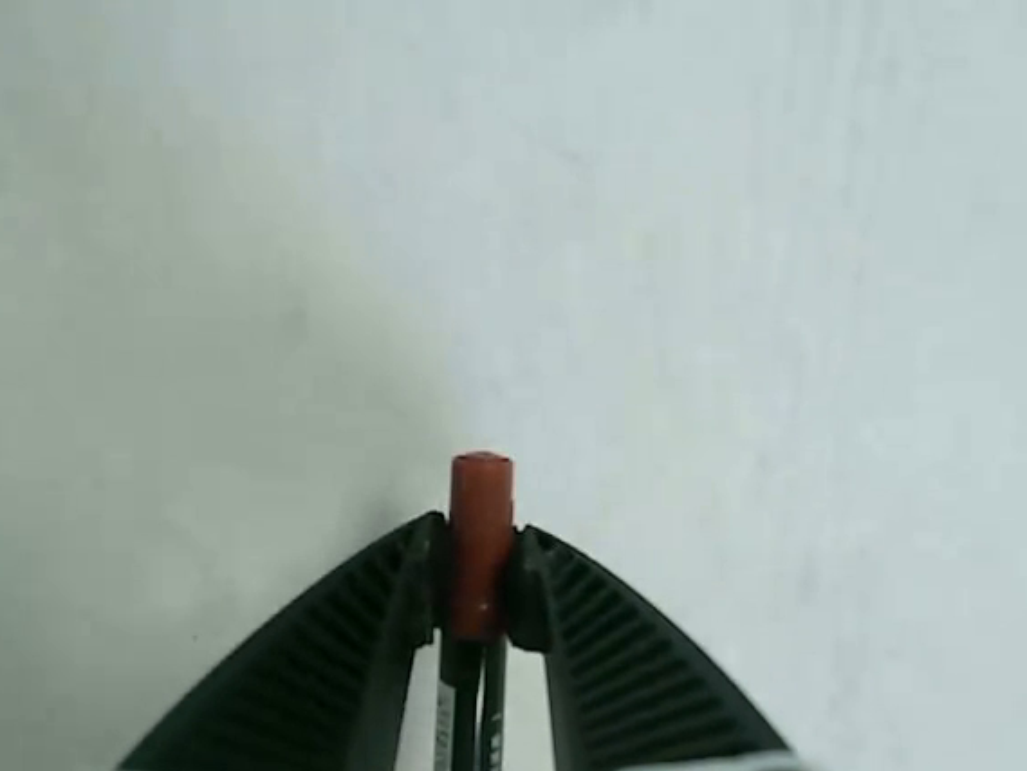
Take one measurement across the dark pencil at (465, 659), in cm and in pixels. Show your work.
Real span ≈ 1.0 cm
Edges: (442, 658), (505, 662)
Span in pixels = √((505 - 442)² + (662 - 658)²) = 63 px
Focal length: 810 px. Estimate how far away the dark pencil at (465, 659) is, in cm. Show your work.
Depth = focal length × real span / span in pixels = 810 × 1.0 / 63 = 12.9 cm
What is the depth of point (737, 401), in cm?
14.9
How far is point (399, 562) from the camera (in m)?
0.12
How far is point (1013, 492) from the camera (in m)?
0.15
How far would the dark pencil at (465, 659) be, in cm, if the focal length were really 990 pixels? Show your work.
Depth = focal length × real span / span in pixels = 990 × 1.0 / 63 = 15.7 cm
